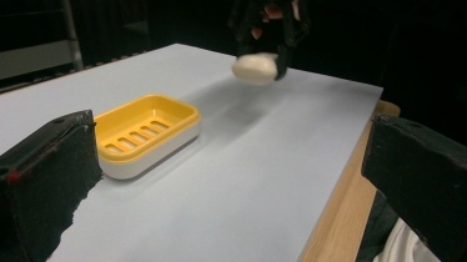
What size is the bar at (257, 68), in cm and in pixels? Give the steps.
True span ~ 4.9 cm
Endpoints: (232, 68), (276, 68)
Apparent span = 276 - 232 = 44 px
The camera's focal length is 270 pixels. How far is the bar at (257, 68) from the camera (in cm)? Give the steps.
Depth = focal length * true span / apparent span = 270 * 4.9 / 44 = 30.1 cm
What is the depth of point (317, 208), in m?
0.24
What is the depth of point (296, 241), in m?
0.21
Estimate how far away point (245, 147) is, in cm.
32.6
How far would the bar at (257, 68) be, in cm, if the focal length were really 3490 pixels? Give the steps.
Depth = focal length * true span / apparent span = 3490 * 4.9 / 44 = 388.7 cm
